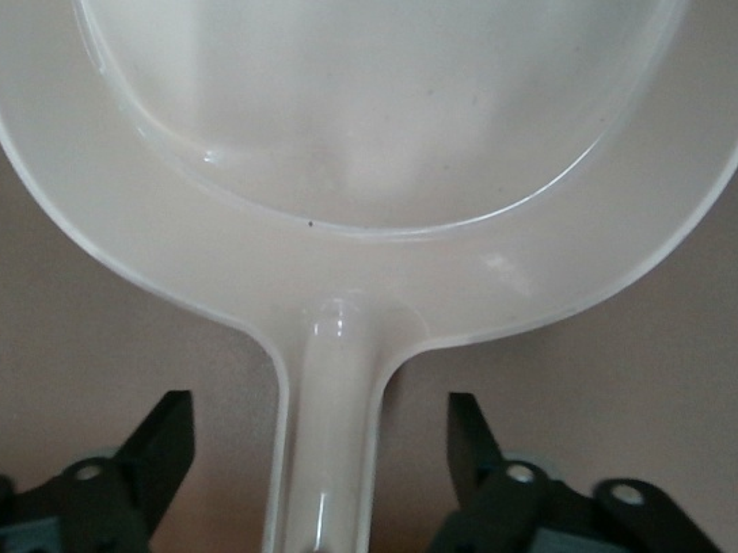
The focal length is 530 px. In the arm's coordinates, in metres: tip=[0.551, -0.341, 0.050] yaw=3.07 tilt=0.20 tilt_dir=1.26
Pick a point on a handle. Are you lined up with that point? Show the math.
Handle: at (328, 445)
Going straight down, the gripper lands at: (319, 432)
Offset right in the image ≈ 0.003 m
Offset up in the image ≈ -0.003 m
Image right, in the arm's axes = (cos(yaw), sin(yaw)) = (cos(3.07), sin(3.07)) = (-0.997, 0.072)
Image up, in the arm's axes = (-sin(yaw), cos(yaw)) = (-0.072, -0.997)
Move = offset right × image right + offset up × image up = 0.003 × (-0.997, 0.072) + (-0.003) × (-0.072, -0.997) = (-0.003, 0.003) m
New position = tip + move = (0.551, -0.341) + (-0.003, 0.003) = (0.548, -0.338) m
Length of the move = √((-0.003)² + 0.003²) = 0.004 m
Lined up (within 0.02 m)? 0.004 < 0.02, so yes
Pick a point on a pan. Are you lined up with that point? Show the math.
Pan: at (376, 65)
Going straight down, the gripper lands at: (319, 432)
Offset right in the image ≈ 0.018 m
Offset up in the image ≈ 0.111 m
Image right, in the arm's axes = (cos(yaw), sin(yaw)) = (cos(3.07), sin(3.07)) = (-0.997, 0.072)
Image up, in the arm's axes = (-sin(yaw), cos(yaw)) = (-0.072, -0.997)
Move = offset right × image right + offset up × image up = 0.018 × (-0.997, 0.072) + 0.111 × (-0.072, -0.997) = (-0.026, -0.109) m
New position = tip + move = (0.551, -0.341) + (-0.026, -0.109) = (0.525, -0.450) m
Length of the move = √((-0.026)² + (-0.109)²) = 0.112 m
Lined up (within 0.02 m)? 0.112 ≥ 0.02, so no
